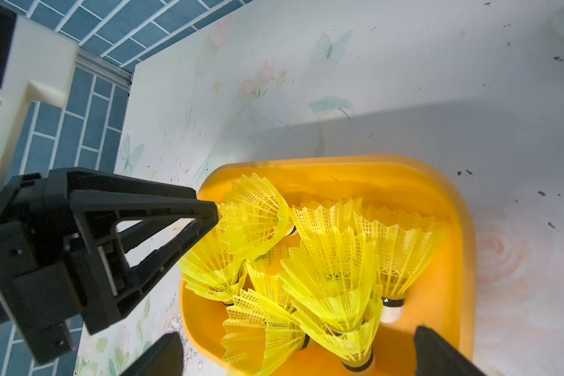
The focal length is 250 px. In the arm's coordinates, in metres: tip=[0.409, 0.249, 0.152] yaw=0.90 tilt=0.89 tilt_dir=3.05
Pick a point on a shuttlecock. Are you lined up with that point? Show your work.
Shuttlecock: at (254, 210)
Where the gripper would land, going straight down: (360, 312)
Offset right in the picture ~ -0.092 m
Offset up in the picture ~ 0.070 m
Picture right, in the arm's axes = (cos(yaw), sin(yaw)) = (cos(0.90), sin(0.90)) = (0.622, 0.783)
Picture up, in the arm's axes = (-sin(yaw), cos(yaw)) = (-0.783, 0.622)
Move = offset right * picture right + offset up * picture up = -0.092 * (0.622, 0.783) + 0.070 * (-0.783, 0.622) = (-0.112, -0.028) m
Target = tip + move = (0.409, 0.249) + (-0.112, -0.028) = (0.297, 0.221) m
Length of the move = sqrt((-0.112)**2 + (-0.028)**2) = 0.115 m
Lined up (within 0.02 m)? 0.115 >= 0.02, so no
